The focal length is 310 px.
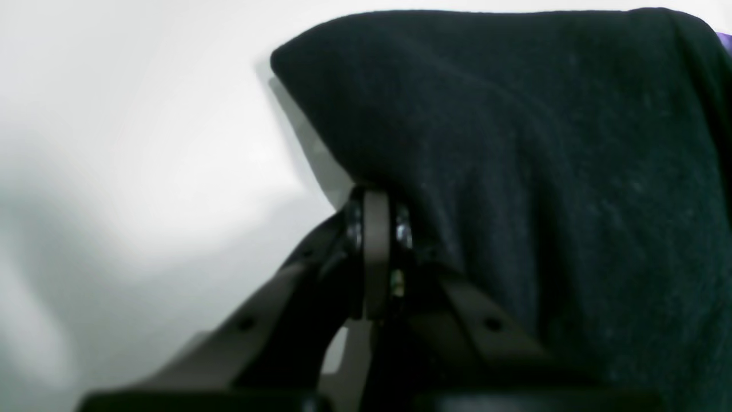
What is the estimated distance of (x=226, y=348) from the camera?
5.6 centimetres

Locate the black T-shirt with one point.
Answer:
(514, 142)
